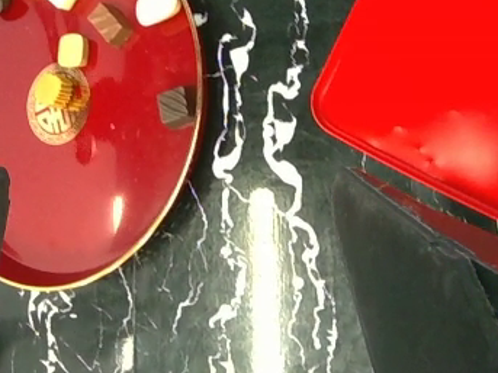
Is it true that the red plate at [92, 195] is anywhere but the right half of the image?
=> yes
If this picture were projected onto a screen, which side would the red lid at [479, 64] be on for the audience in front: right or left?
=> right
